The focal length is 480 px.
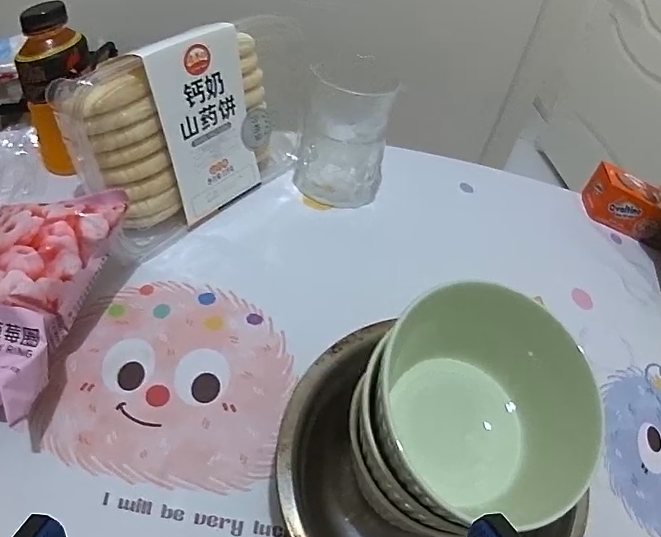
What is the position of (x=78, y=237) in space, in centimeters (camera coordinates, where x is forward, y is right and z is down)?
(27.3, -15.4, -2.5)

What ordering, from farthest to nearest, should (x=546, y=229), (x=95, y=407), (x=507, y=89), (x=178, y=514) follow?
(x=507, y=89), (x=546, y=229), (x=95, y=407), (x=178, y=514)

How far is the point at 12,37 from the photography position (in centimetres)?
78.1

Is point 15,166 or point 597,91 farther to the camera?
point 597,91

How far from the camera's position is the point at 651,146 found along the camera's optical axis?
4.504ft

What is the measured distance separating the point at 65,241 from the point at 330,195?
22.7 cm

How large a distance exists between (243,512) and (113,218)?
7.94 inches

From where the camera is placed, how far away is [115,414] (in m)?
0.275

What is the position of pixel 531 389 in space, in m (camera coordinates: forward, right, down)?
(0.243, 0.111, 0.060)

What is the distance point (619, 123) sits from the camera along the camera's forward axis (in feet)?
4.977

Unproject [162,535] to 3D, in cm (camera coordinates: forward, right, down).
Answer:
(23.2, -9.5, 14.9)

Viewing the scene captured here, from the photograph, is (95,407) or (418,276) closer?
(95,407)

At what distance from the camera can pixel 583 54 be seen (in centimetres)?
169.4

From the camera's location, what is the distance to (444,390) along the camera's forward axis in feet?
0.811

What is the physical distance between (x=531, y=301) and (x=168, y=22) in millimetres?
968

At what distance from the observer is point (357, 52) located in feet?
3.230

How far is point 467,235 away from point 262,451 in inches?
10.69

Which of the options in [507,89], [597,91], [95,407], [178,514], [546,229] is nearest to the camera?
[178,514]

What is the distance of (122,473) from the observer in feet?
0.823

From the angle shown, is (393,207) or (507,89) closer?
(393,207)

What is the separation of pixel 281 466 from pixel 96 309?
19.2 cm

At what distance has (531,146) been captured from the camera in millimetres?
2032

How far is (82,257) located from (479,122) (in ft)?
3.424
